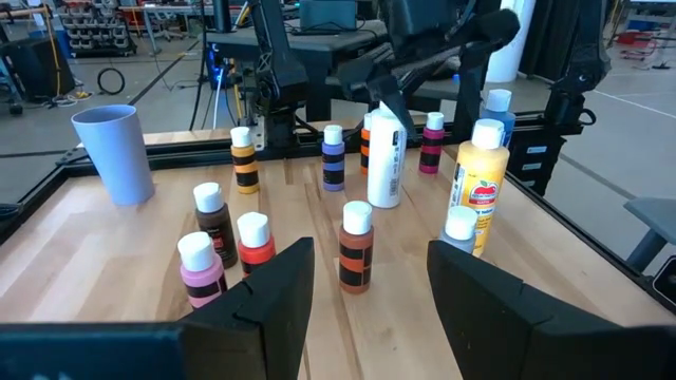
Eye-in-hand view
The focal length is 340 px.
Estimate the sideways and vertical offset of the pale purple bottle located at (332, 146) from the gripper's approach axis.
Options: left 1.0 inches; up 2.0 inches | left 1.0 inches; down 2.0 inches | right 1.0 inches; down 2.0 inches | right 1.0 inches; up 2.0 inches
left 1.0 inches; down 2.0 inches
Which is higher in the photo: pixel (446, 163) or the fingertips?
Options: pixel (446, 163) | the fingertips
pixel (446, 163)
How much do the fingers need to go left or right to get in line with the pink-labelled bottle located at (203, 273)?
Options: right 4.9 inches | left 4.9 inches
left 4.9 inches
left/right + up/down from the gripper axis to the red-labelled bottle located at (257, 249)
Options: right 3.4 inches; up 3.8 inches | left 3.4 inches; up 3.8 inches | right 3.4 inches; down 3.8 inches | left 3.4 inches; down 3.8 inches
left 3.4 inches; down 3.8 inches
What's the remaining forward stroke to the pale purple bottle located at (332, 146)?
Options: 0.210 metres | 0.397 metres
0.397 metres
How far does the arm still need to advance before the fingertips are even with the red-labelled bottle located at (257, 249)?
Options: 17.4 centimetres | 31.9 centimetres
17.4 centimetres
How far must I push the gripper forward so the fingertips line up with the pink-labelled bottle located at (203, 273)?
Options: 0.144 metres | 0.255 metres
0.144 metres
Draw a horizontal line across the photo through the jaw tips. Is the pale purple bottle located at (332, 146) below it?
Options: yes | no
no
